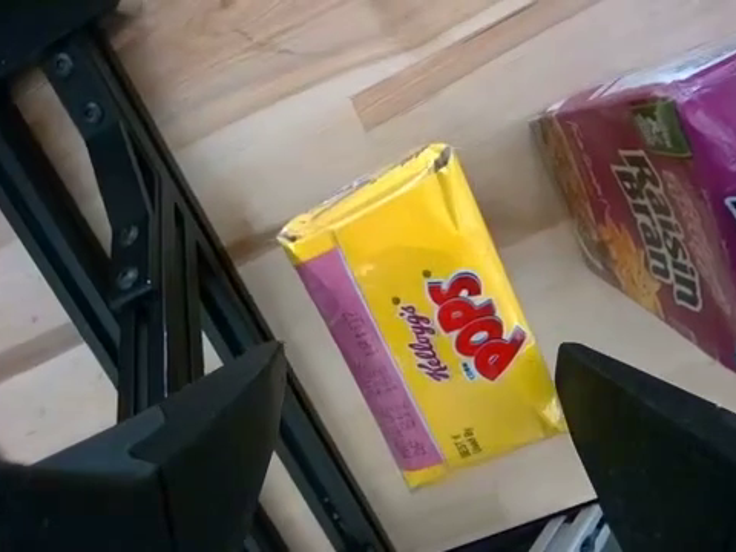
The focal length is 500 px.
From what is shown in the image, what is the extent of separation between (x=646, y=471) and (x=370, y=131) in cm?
18.3

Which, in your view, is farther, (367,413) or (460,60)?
(367,413)

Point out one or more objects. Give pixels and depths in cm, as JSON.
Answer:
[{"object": "black rail", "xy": [151, 292], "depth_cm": 18.5}, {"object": "yellow cereal box", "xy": [423, 338], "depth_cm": 11.4}]

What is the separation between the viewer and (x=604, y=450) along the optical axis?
0.086 meters

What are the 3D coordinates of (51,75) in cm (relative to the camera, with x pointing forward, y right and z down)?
(20.6, -13.0, -8.2)

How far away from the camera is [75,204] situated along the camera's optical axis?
24.4 cm

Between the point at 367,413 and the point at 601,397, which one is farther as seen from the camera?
the point at 367,413

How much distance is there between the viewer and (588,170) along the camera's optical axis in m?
0.161

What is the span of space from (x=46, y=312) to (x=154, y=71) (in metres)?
0.135

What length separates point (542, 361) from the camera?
115mm

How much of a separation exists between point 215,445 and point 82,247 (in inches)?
8.03

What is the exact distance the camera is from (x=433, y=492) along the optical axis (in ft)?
0.906

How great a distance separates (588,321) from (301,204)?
0.149 m

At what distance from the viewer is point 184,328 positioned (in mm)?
189

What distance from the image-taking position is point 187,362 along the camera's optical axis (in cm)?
18.2

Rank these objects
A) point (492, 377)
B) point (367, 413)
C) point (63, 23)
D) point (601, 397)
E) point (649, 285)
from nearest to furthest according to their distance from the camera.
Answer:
1. point (601, 397)
2. point (492, 377)
3. point (649, 285)
4. point (63, 23)
5. point (367, 413)

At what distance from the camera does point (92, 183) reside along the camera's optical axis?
0.241m

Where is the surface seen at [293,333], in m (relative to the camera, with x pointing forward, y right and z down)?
(0.257, -0.038, 0.030)
